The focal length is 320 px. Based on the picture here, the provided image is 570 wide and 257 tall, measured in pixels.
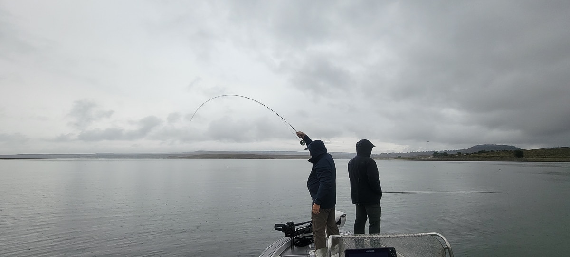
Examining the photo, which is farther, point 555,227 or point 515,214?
point 515,214

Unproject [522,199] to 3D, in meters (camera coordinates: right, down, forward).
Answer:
(17.03, 5.09, 23.17)

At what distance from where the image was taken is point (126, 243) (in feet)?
38.5

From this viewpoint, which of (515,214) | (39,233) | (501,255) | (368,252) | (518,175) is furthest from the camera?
(518,175)

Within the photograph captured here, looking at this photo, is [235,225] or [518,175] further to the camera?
[518,175]

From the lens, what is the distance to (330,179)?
18.0 ft

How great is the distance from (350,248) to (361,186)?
3156 millimetres

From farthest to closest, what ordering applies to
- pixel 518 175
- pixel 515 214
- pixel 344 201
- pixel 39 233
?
pixel 518 175
pixel 344 201
pixel 515 214
pixel 39 233

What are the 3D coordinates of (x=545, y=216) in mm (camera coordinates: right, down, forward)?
(13481, 4535, 16734)

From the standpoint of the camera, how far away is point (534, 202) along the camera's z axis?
21469 millimetres

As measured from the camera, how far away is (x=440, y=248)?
304 cm

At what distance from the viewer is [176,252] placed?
10.7 m

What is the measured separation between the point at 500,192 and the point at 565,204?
168 inches

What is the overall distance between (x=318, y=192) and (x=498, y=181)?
144 feet

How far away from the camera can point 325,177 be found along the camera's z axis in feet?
18.1

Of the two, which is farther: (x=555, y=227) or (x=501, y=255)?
(x=555, y=227)

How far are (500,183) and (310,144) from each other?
39.9 m

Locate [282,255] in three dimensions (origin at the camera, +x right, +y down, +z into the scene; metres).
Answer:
(-0.05, 2.61, 6.66)

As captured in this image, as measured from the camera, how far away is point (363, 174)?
5.96m

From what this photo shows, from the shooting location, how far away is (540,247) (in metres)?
11.1

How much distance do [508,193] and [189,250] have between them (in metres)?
26.7

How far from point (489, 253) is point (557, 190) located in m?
24.7

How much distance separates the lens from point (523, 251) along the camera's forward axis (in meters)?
10.8
